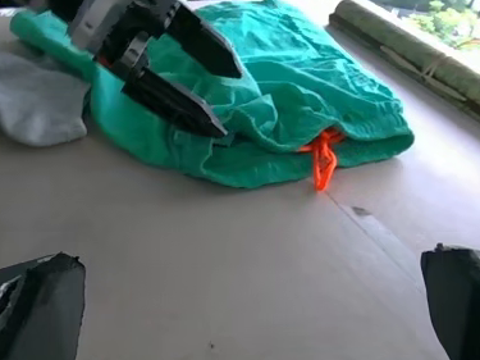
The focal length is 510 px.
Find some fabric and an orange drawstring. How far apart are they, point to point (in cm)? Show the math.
Fabric: pixel (33, 99), depth ~ 42.7 cm
Orange drawstring: pixel (329, 137), depth ~ 42.6 cm
Difference in the image plane ~ 25.3 cm
Depth difference = 42.7 - 42.6 = 0.1 cm
Straight-line distance = sqrt(difference in the image plane**2 + depth difference**2) = sqrt(25.3**2 + 0.1**2) = 25.3 cm
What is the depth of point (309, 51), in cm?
58.3
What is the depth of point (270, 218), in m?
0.350
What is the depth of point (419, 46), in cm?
58.7
